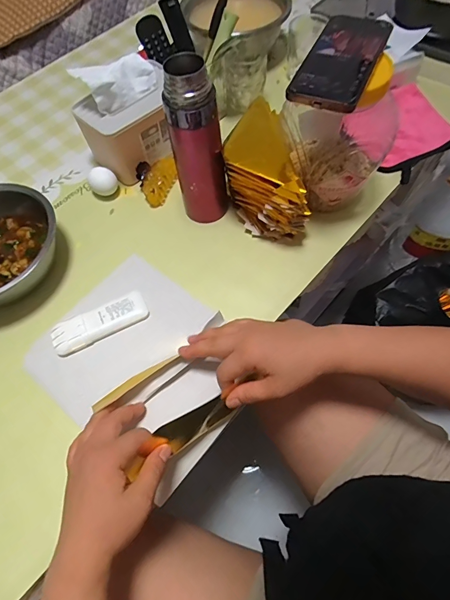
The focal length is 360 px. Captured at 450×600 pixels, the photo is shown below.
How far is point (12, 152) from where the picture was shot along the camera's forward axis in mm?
668

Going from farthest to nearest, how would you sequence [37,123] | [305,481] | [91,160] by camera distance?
1. [37,123]
2. [91,160]
3. [305,481]

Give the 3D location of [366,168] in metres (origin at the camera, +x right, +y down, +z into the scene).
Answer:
(0.206, -0.191, 0.520)

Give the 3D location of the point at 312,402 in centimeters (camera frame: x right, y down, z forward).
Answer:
(10.7, 12.4, 43.7)

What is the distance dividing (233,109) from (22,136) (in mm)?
406

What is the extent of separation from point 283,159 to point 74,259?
340mm

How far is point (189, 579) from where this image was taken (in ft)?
1.328

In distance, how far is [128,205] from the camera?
58.7cm

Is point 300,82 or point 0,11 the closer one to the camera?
point 300,82

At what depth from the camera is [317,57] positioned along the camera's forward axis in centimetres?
40.4

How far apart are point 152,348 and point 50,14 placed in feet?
3.988

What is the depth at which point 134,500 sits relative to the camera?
30.4cm

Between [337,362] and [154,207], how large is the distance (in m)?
0.385

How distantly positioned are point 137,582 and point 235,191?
19.10 inches

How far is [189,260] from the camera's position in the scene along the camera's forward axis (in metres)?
0.547

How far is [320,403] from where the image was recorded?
17.14 inches

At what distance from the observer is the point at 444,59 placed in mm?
711

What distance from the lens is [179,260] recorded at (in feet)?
1.800

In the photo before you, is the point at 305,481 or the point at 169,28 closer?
the point at 305,481

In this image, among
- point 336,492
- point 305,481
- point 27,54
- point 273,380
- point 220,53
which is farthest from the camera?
point 27,54

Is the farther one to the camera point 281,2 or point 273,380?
point 281,2

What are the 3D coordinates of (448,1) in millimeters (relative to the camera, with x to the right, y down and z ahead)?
(403, -538, 646)

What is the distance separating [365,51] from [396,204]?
2.052 feet
